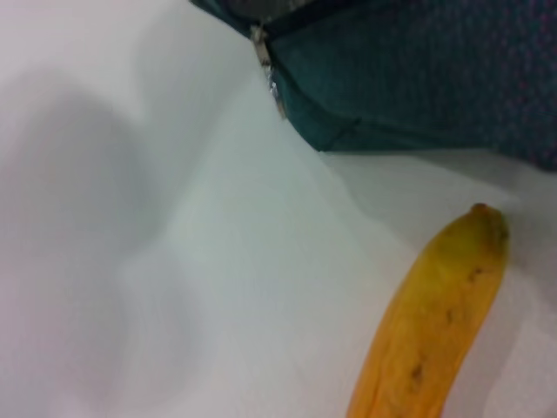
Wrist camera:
Question: Camera-to-spot at pixel (200, 24) range, in centimeters? Digits only.
Answer: 32

Question: Camera-to-spot at pixel (16, 326) range, in centimeters? Digits only.
Answer: 28

Question: Camera-to-spot at pixel (493, 217) range, in centimeters? Digits only.
Answer: 24

Question: Camera-to-spot at pixel (5, 102) range, in centimeters? Digits only.
Answer: 32

Question: Camera-to-spot at pixel (82, 93) range, in centimeters? Digits only.
Answer: 32

Question: Camera-to-spot at pixel (497, 270) range, in centimeters? Digits only.
Answer: 23

Question: The spot at pixel (208, 320) is how far from the camera, in centimeters? Digits only.
Answer: 26

